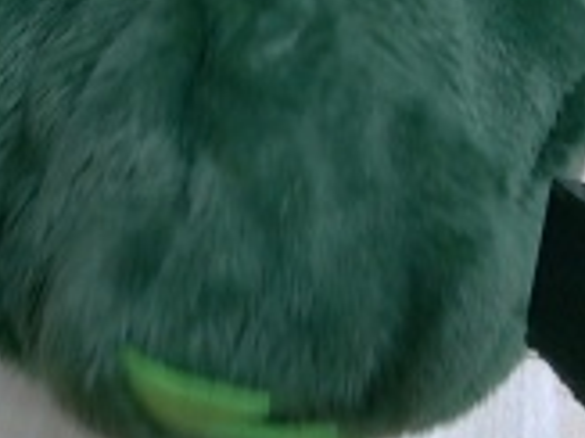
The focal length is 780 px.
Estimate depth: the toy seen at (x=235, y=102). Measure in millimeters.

About 105 mm

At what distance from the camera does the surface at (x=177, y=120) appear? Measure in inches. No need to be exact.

About 4 in

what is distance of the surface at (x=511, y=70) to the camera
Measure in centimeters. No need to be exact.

About 14 cm

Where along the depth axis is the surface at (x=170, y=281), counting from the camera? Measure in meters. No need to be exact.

About 0.10 m

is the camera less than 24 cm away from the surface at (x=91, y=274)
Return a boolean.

True

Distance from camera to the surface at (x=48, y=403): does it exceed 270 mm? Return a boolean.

False

